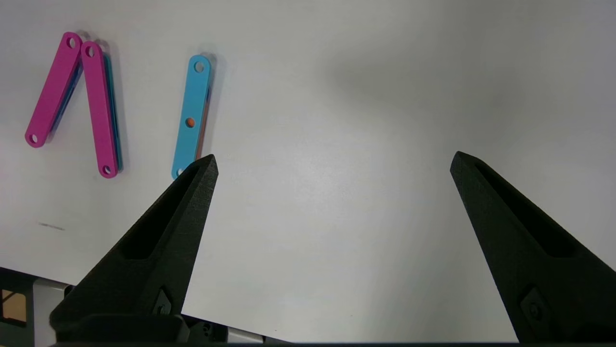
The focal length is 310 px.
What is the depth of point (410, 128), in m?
0.27
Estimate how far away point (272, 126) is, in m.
0.29
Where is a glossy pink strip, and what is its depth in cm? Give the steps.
Pixel: (93, 60)
Opposite edges: (90, 41), (109, 178)
Span in the image = sqrt((109 - 90)^2 + (178 - 41)^2) = 138 px
Physical span ≈ 12.9 cm
Distance = focal length * physical span / span in the image = 310 * 12.9 / 138 = 29.0 cm
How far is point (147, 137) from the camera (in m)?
0.31
